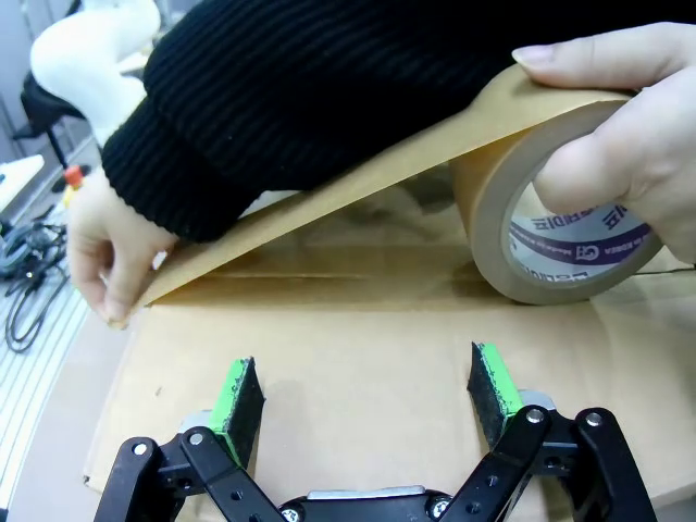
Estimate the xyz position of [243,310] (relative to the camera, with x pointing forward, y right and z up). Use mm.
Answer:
(192, -53, -20)

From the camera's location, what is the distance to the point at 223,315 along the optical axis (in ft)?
0.624

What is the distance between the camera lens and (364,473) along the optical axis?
0.119 meters

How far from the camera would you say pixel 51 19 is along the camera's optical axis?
2086 mm

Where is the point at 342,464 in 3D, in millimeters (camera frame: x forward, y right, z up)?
(121, -2, -65)

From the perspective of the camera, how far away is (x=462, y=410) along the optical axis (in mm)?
130

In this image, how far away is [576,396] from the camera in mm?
127

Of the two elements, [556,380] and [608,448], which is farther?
[556,380]

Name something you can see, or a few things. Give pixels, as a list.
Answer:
- white printed core [560, 233]

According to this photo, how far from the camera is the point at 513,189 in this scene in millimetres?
130

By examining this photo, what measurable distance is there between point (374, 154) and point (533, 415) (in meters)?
0.115

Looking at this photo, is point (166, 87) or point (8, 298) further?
point (8, 298)

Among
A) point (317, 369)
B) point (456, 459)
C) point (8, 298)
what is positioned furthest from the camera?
point (8, 298)

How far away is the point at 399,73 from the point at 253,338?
12.2 centimetres

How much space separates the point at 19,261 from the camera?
53.7 cm

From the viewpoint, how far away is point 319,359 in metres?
0.153

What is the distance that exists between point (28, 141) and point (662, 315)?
3.146 metres

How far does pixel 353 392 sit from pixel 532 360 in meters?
0.071
